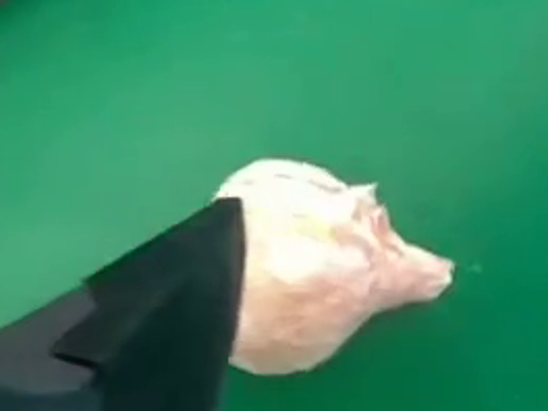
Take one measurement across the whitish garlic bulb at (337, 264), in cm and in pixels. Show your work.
Actual size ≈ 3.5 cm
Edge pixels: (329, 173), (344, 343)
Size in the image = sqrt((344 - 329)^2 + (343 - 173)^2) = 171 px
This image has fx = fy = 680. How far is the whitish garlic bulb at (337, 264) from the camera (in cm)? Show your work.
Depth = focal length * actual size / size in the image = 680 * 3.5 / 171 = 13.9 cm
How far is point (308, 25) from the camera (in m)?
0.18
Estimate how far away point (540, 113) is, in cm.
19.1
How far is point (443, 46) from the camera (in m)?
0.19
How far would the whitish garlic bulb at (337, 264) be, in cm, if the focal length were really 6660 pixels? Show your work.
Depth = focal length * actual size / size in the image = 6660 * 3.5 / 171 = 136.3 cm
